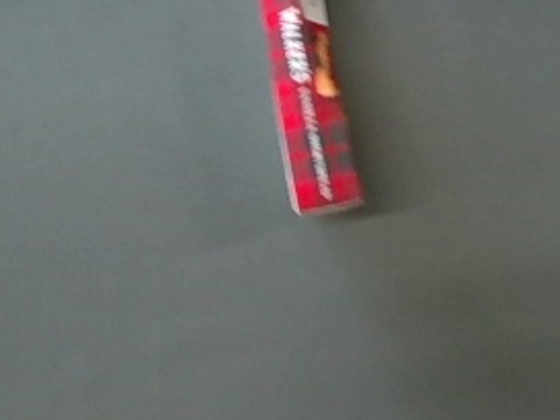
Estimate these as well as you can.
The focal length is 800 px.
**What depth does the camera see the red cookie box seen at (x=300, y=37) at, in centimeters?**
around 49.4 centimeters

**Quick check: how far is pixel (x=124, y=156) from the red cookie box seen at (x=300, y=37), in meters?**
around 0.171 meters

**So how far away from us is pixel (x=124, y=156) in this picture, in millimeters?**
around 589 millimeters

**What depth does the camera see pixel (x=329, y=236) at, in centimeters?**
around 58.5 centimeters

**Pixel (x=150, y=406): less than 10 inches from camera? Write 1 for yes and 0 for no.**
0

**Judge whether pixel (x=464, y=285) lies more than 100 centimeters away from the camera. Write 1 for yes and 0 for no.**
0

